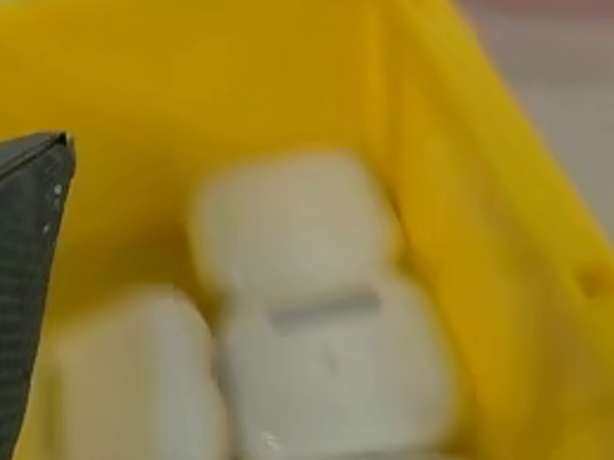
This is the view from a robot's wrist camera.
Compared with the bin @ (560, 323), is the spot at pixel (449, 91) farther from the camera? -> Yes.
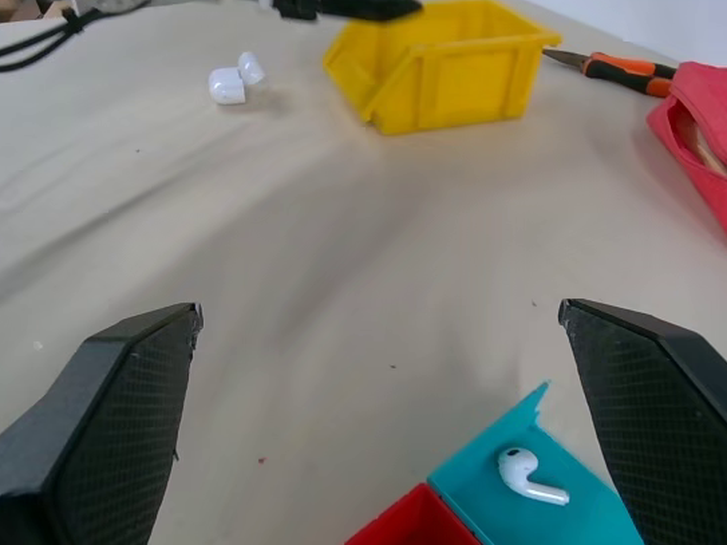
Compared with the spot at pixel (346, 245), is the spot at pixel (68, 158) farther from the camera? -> Yes.
